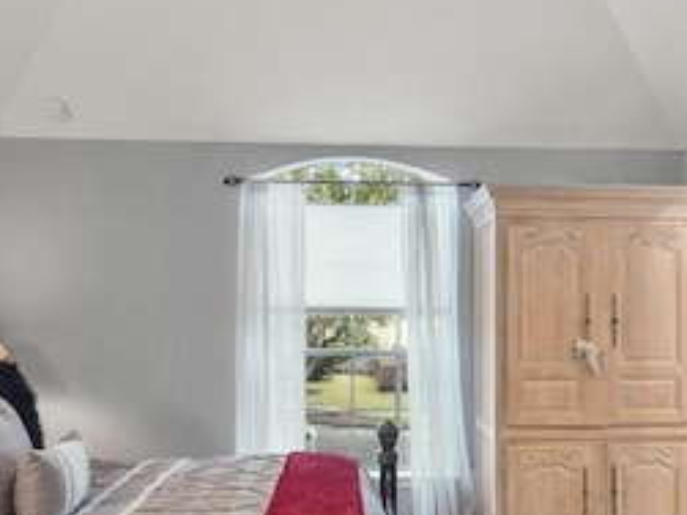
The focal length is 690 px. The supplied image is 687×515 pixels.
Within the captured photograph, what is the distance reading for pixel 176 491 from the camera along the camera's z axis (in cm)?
249

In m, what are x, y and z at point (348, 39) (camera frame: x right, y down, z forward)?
(0.05, -1.11, 3.68)

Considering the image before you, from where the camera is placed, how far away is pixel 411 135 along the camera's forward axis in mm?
4156

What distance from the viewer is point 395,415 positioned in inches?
167

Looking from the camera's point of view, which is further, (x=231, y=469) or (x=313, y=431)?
(x=313, y=431)

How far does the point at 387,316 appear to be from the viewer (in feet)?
14.1

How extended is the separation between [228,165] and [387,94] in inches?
40.8

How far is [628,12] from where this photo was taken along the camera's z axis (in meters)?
3.38

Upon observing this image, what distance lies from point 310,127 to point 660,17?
193 centimetres

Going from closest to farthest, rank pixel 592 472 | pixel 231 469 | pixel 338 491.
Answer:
pixel 338 491
pixel 231 469
pixel 592 472

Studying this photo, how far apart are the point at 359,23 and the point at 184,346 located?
6.78ft

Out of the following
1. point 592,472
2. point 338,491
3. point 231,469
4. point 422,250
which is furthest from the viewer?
point 422,250

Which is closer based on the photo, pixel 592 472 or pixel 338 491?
pixel 338 491

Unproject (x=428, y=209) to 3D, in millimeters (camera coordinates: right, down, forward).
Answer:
(527, -273, 4167)

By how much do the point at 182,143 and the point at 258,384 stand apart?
1.49m

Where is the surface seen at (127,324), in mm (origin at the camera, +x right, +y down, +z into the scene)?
(-1249, 411, 4147)

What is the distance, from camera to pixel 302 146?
4.22m

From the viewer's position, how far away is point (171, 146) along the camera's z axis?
4.22 metres

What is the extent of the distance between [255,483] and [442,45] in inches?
94.2

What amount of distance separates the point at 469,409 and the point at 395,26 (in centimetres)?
223

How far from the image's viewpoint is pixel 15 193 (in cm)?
415

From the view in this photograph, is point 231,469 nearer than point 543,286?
Yes

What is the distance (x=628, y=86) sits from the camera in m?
3.87
